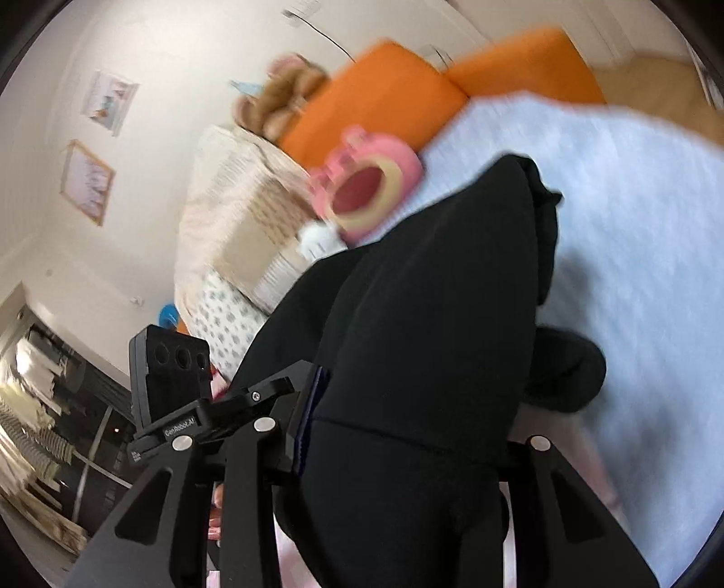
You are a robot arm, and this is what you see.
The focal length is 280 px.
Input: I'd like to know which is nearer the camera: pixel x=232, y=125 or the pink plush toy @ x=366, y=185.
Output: Pretty sure it's the pink plush toy @ x=366, y=185.
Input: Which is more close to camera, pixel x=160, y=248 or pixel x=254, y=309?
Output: Pretty sure it's pixel x=254, y=309.
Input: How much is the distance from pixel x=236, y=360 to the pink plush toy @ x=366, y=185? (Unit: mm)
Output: approx 826 millimeters
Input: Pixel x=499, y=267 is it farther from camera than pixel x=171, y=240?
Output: Nope
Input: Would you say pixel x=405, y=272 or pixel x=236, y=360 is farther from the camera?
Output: Pixel x=236, y=360, it's more distant.
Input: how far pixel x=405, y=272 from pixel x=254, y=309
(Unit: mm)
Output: I get 1025 millimeters.
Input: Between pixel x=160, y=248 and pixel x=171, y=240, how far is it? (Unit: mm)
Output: Close to 122 millimeters.
